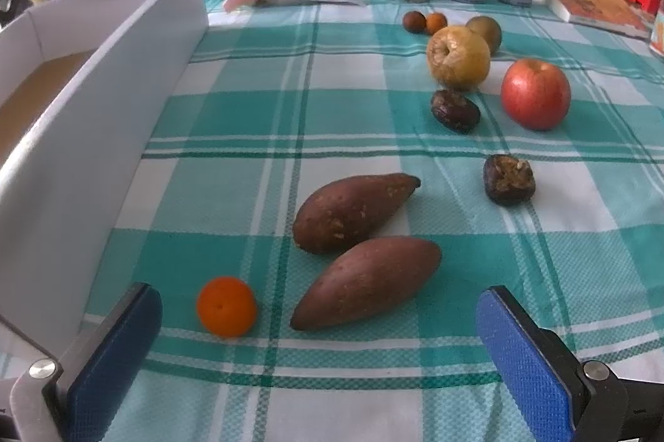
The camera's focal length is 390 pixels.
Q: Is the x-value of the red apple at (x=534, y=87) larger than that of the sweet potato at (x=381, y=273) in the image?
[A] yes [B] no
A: [A]
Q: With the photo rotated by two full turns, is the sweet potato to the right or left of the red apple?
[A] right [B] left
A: [B]
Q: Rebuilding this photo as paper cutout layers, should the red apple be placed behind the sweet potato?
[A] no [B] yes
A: [B]
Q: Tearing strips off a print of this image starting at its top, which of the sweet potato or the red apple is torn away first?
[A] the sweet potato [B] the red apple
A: [B]
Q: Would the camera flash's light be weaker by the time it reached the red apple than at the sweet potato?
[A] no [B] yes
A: [B]
